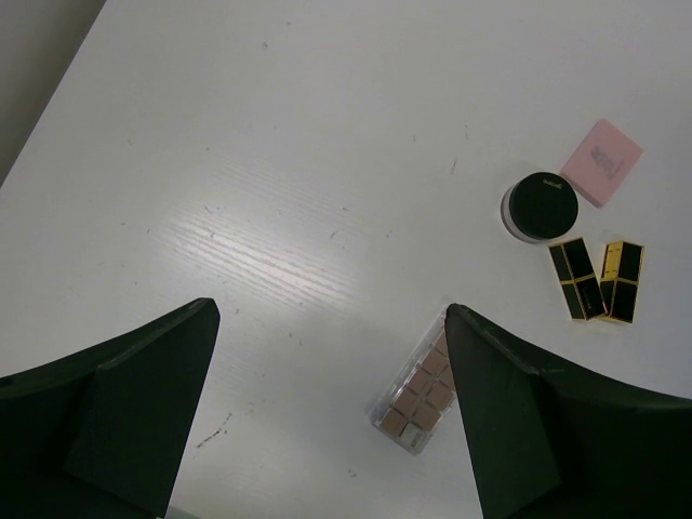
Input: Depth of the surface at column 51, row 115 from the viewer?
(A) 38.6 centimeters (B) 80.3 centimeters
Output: A
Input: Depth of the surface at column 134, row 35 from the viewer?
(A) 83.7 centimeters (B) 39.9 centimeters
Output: B
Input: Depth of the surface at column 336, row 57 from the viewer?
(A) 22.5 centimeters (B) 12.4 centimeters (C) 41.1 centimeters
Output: C
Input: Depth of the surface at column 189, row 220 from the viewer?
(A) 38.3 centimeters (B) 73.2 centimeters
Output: A
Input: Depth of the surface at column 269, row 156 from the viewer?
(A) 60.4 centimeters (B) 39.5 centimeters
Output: B
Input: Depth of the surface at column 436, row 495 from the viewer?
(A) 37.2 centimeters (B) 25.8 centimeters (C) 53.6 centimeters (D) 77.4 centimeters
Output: A
